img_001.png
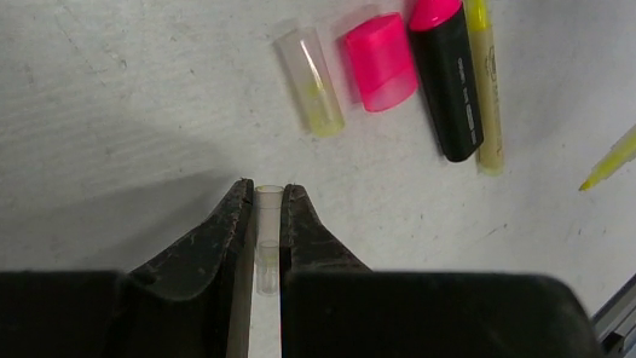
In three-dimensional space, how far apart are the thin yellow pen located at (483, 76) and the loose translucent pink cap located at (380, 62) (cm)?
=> 7.5
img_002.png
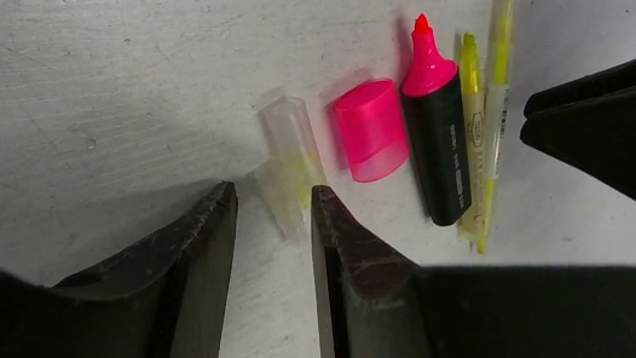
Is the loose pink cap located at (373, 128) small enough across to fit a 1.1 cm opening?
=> no
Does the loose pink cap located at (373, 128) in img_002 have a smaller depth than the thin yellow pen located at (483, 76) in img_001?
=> yes
